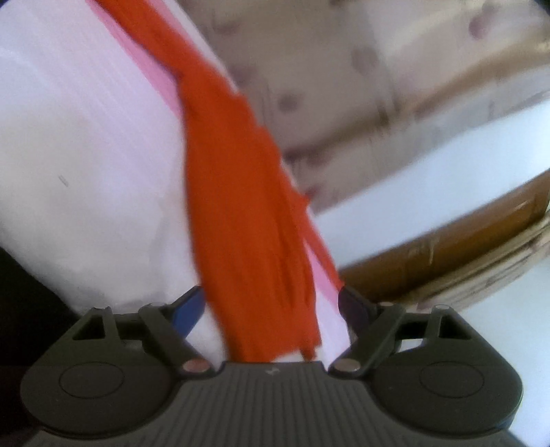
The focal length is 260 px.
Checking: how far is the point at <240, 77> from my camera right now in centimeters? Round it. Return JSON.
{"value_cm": 54}
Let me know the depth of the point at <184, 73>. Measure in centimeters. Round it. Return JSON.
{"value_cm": 27}
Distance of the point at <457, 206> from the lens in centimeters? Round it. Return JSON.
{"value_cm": 87}
